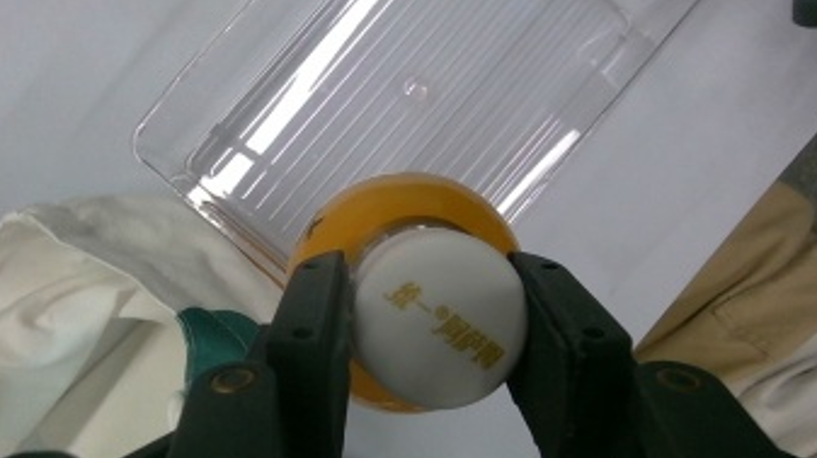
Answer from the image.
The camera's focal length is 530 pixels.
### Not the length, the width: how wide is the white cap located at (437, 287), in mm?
approx. 30 millimeters

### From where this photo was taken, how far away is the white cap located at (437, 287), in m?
approx. 0.091 meters

